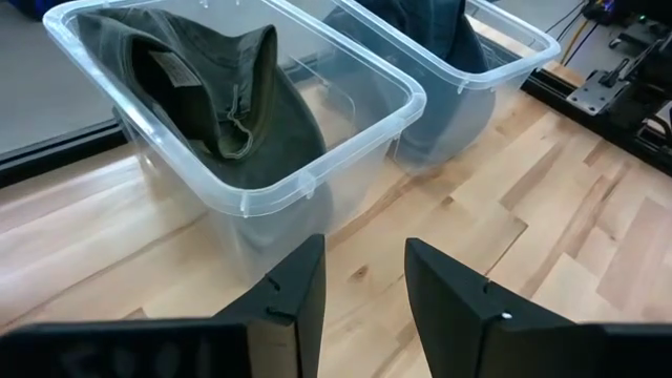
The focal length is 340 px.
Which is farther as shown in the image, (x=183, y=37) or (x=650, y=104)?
(x=650, y=104)

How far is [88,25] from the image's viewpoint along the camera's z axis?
0.820 ft

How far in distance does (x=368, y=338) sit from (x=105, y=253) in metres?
0.243

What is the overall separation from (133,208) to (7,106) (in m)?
1.943

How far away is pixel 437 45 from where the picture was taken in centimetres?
44.6

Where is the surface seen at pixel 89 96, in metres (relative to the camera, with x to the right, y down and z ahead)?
(-1.295, -0.501, 1.748)

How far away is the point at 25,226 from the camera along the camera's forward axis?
0.996ft

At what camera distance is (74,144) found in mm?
350

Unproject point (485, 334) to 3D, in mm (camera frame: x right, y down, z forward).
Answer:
(26, 25, 60)

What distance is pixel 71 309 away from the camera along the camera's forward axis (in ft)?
0.876

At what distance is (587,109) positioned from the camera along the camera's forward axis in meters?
0.541

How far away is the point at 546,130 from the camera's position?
1.721 ft

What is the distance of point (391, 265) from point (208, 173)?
0.692 feet

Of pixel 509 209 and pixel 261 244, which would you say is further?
pixel 509 209

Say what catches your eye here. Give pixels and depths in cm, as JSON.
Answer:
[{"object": "small sewn label", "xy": [168, 71], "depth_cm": 22.6}]

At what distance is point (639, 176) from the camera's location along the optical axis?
486 millimetres

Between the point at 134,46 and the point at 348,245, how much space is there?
0.783 ft
